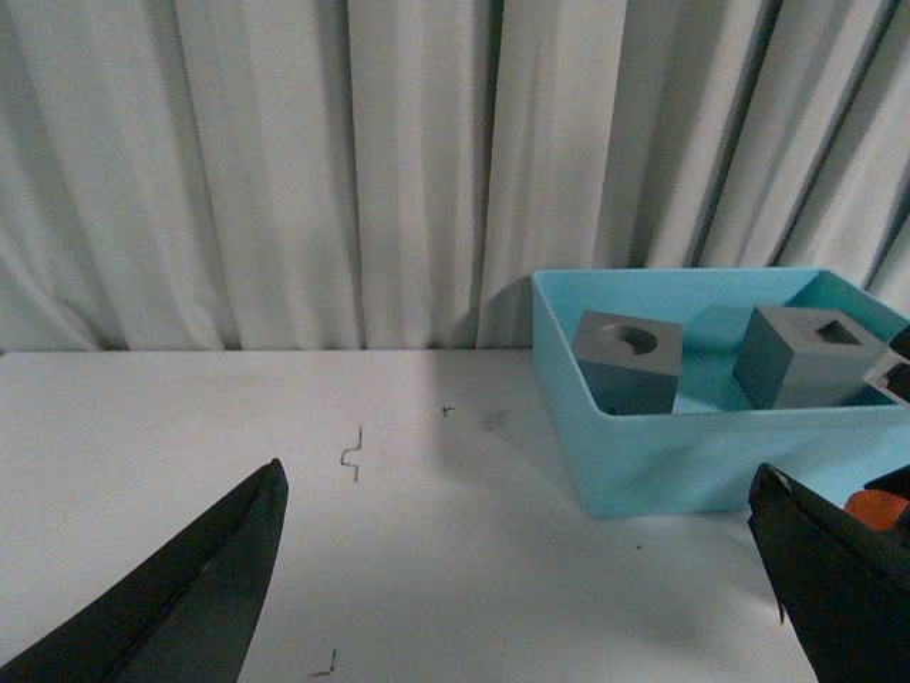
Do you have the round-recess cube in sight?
yep
